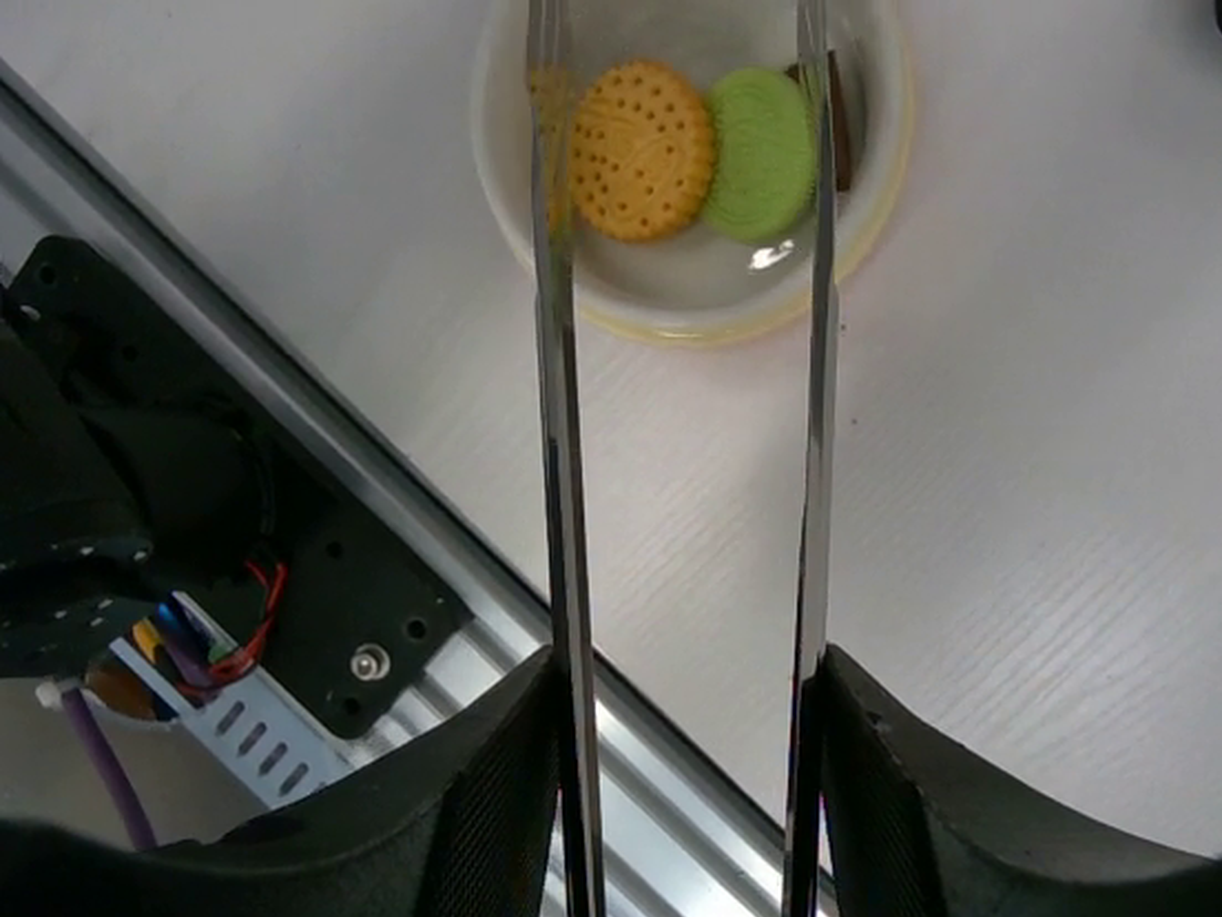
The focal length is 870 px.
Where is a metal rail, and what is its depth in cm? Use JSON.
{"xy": [463, 667], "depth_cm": 30.8}
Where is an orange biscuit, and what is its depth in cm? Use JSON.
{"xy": [643, 147], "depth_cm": 23.6}
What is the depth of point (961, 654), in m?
0.281
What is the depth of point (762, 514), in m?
0.283
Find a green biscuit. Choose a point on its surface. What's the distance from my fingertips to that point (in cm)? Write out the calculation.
Where the fingertips would meet: at (686, 657), depth: about 14.9 cm
Green biscuit: at (760, 156), depth: about 22.9 cm
Forward = object depth - fingertip depth = 22.9 - 14.9 = 8.0 cm
Right of the fingertips: about 1.8 cm
Down from the fingertips: about -12.2 cm
Total distance = sqrt(forward^2 + right^2 + down^2) = sqrt(8.0^2 + 1.8^2 + (-12.2)^2) = 14.7 cm
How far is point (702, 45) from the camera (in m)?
0.250
